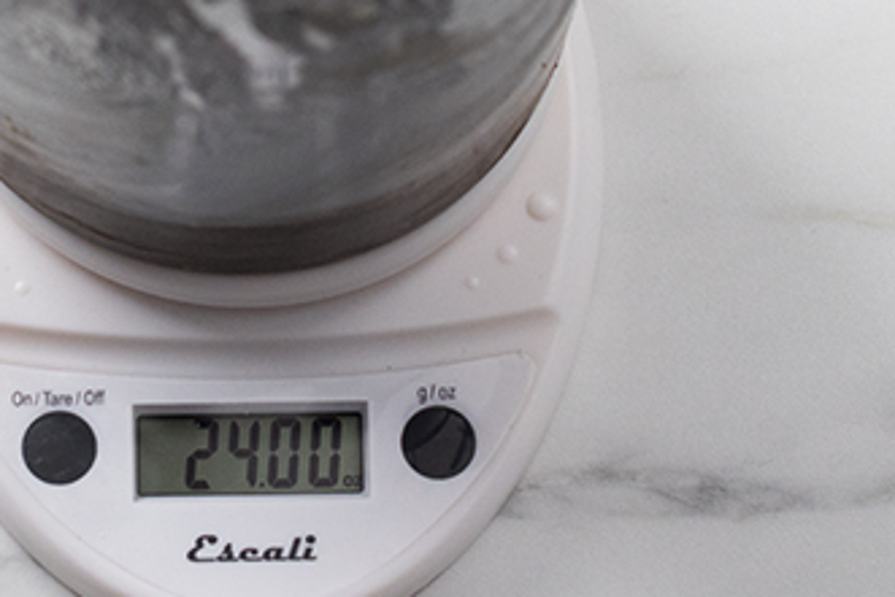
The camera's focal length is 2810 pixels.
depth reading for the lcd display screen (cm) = 59
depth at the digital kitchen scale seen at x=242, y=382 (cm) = 59
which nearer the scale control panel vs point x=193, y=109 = point x=193, y=109
